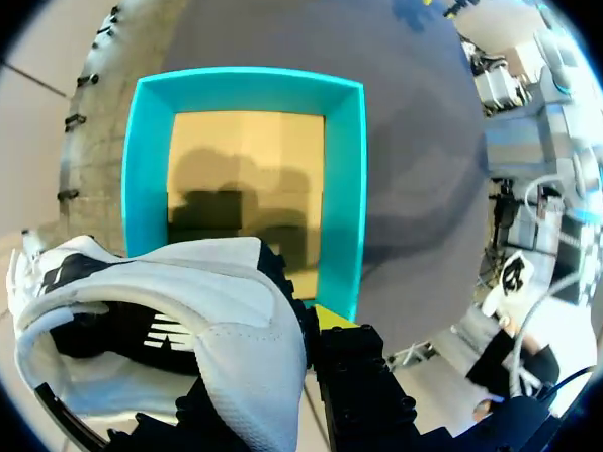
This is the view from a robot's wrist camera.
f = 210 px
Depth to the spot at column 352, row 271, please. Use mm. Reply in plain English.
The camera sees the spot at column 352, row 271 at a depth of 280 millimeters.

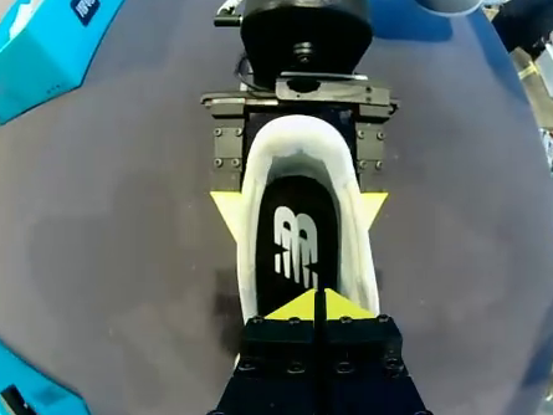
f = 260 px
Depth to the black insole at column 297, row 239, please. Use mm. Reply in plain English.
The camera sees the black insole at column 297, row 239 at a depth of 177 millimeters.

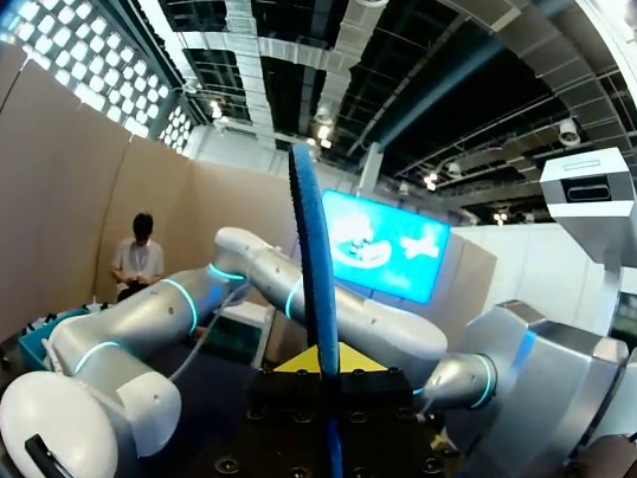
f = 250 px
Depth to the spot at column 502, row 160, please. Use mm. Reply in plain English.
The camera sees the spot at column 502, row 160 at a depth of 4584 millimeters.

